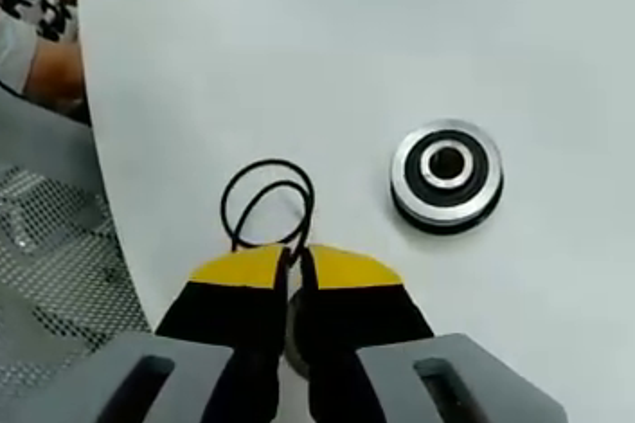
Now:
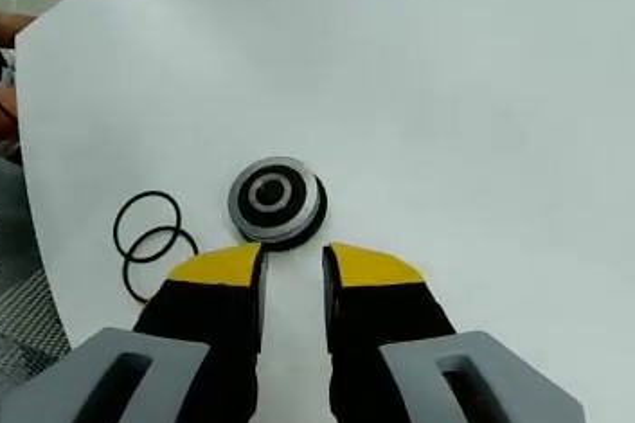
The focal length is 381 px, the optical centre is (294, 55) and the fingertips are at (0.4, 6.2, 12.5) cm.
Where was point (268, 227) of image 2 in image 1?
[428, 203]
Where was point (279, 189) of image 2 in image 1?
[458, 160]
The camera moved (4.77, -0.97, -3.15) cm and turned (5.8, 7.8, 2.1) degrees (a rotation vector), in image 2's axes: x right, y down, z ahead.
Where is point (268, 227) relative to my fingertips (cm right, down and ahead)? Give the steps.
In image 1: (428, 203)
Lens distortion: too large to triangulate
Estimated depth ≈ 14.9 cm
Right of the camera ≈ -1.1 cm
Down from the camera ≈ 7.2 cm
Offset = (right, down, depth) - fingertips = (-1.1, 7.2, 14.9) - (0.4, 6.2, 12.5) = (-1.5, 1.0, 2.4) cm
Between the fingers? no
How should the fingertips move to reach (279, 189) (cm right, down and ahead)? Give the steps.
In image 1: (458, 160)
Lens distortion: too large to triangulate
Estimated depth ≈ 16.2 cm
Right of the camera ≈ -0.7 cm
Down from the camera ≈ 6.0 cm
Offset = (right, down, depth) - fingertips = (-0.7, 6.0, 16.2) - (0.4, 6.2, 12.5) = (-1.1, -0.2, 3.7) cm
Between the fingers? no
